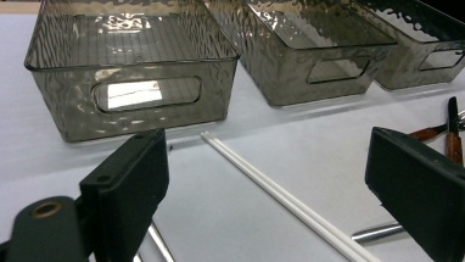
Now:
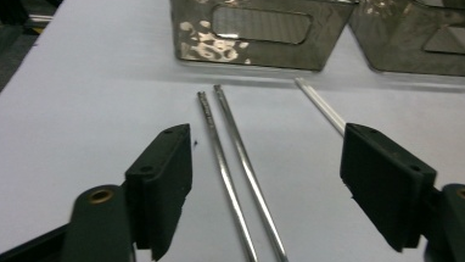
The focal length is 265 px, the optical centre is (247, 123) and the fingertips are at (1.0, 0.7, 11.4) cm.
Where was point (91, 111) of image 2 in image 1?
out of view
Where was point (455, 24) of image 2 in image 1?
[325, 59]
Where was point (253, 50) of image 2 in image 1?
[150, 116]
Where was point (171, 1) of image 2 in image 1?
[40, 90]
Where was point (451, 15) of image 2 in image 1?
[319, 52]
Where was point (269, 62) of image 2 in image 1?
[170, 123]
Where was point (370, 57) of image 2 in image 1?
[267, 95]
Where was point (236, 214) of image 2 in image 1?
out of view
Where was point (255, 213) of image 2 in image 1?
out of view
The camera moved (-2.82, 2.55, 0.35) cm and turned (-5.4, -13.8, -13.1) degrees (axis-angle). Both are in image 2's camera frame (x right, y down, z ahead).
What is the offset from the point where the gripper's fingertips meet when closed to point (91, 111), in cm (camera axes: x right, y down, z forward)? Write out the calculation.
Match in image 1: out of view, so can't triangulate
Depth ≈ 20.3 cm
Right of the camera = (x - centre x) · depth / focal length = (91 - 247) · 20.3 / 265 = -12.0 cm
Down from the camera = (y - centre y) · depth / focal length = (111 - 123) · 20.3 / 265 = -0.9 cm
Offset = (right, down, depth) - fingertips = (-12.0, -0.9, 20.3) - (1.0, 0.7, 11.4) = (-13.0, -1.6, 8.9) cm
Between the fingers? no
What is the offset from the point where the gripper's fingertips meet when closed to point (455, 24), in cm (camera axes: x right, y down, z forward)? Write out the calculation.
Match in image 1: (325, 59)
Lens distortion: small, but the point shifts too little to triangulate reliably
Depth ≈ 23.7 cm
Right of the camera ≈ 18.9 cm
Down from the camera ≈ -8.9 cm
Offset = (right, down, depth) - fingertips = (18.9, -8.9, 23.7) - (1.0, 0.7, 11.4) = (17.9, -9.6, 12.3) cm
Between the fingers? no
